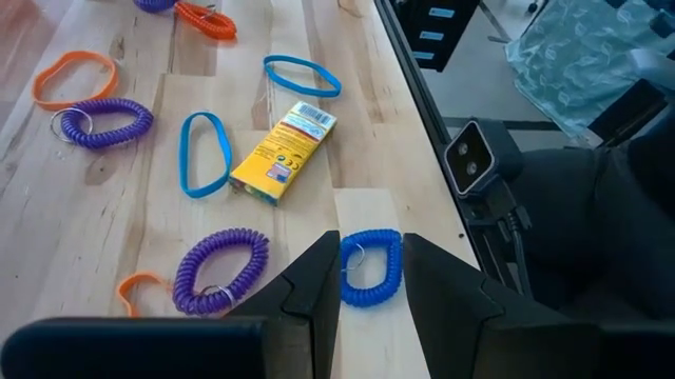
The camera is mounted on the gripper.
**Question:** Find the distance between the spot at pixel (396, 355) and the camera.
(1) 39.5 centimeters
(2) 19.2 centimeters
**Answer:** 2

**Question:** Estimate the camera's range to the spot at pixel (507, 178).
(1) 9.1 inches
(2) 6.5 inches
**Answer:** 1

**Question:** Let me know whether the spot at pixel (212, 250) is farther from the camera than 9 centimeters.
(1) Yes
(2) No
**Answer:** 1

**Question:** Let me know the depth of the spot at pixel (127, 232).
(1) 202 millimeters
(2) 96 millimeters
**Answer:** 1

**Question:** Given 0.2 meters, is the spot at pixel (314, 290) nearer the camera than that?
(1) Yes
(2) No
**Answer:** 1

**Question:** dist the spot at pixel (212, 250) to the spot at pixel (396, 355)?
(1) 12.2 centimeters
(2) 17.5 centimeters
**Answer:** 1

